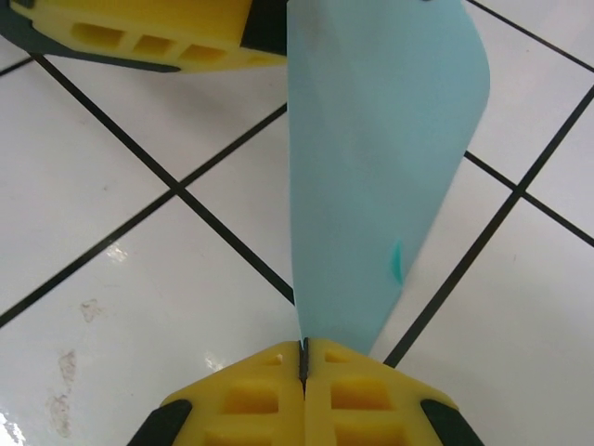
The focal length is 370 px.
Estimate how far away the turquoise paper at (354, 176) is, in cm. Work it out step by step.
Real size ≈ 6.9 cm
Edge pixels: (290, 176), (452, 176)
Size in pixels = 452 - 290 = 162 px
Depth = focal length × real size / size in pixels = 370 × 6.9 / 162 = 15.8 cm
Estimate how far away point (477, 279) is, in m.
0.136
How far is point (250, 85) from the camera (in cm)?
16.9
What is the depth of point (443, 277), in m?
0.135
